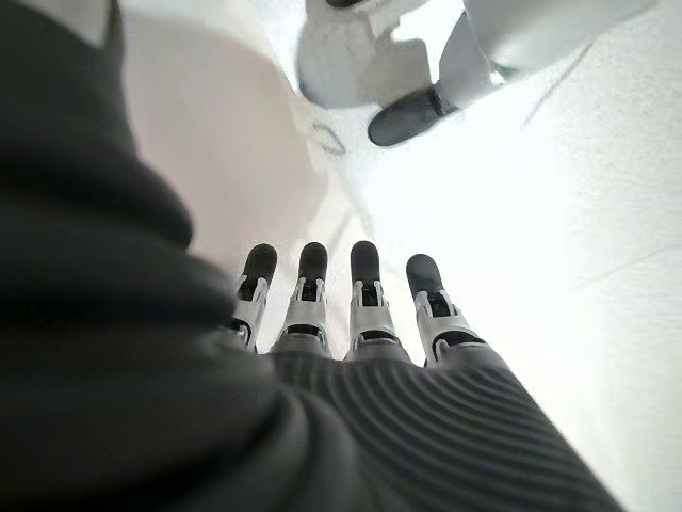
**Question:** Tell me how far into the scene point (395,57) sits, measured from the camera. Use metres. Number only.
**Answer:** 0.477

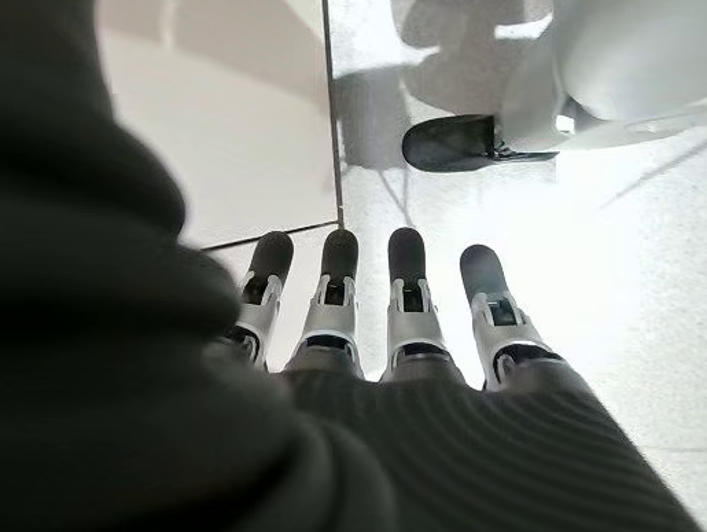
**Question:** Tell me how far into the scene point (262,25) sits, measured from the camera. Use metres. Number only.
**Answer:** 0.305

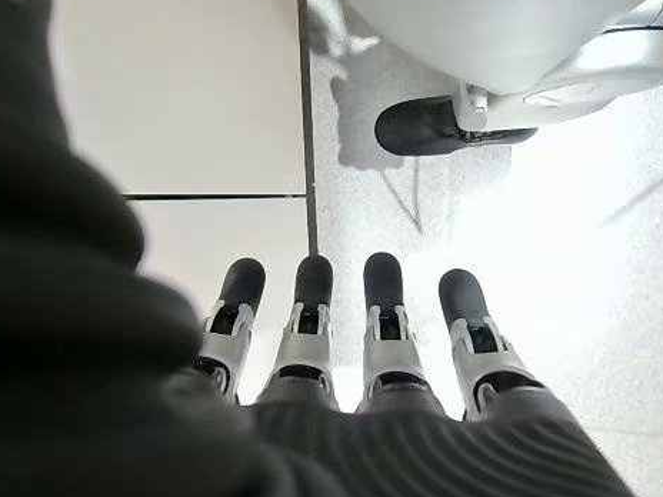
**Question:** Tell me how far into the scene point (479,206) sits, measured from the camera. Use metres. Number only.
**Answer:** 0.522

